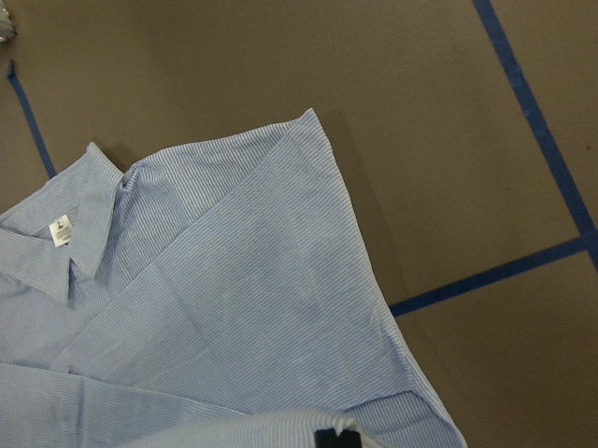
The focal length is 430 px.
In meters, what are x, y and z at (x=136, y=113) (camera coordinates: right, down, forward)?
(-0.146, -0.098, 0.387)

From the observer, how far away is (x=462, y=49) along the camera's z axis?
30.5cm

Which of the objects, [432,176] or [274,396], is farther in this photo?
[274,396]

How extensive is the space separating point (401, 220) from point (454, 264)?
4.9cm

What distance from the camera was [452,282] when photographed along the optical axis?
0.316 metres

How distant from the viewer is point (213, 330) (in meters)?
0.372

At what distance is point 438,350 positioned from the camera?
321 millimetres

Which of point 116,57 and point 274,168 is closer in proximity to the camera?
point 274,168

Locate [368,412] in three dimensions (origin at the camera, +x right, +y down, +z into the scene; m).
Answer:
(0.053, 0.147, 0.336)

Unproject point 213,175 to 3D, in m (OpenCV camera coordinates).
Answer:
(-0.074, -0.041, 0.369)

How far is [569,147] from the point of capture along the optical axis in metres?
0.289

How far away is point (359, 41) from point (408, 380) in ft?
0.847

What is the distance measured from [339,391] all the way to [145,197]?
237 mm

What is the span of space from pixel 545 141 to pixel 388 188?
0.109 m

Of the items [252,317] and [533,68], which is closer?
[533,68]

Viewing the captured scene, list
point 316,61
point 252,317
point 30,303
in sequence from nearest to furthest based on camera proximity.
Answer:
point 316,61 → point 252,317 → point 30,303

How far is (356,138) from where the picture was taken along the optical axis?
0.329 metres

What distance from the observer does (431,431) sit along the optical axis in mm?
324

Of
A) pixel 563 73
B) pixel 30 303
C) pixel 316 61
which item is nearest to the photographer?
pixel 563 73

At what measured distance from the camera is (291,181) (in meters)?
0.344

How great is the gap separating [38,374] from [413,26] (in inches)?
18.70

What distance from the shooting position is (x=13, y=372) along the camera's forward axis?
0.449 metres

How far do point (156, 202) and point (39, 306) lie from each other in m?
0.177
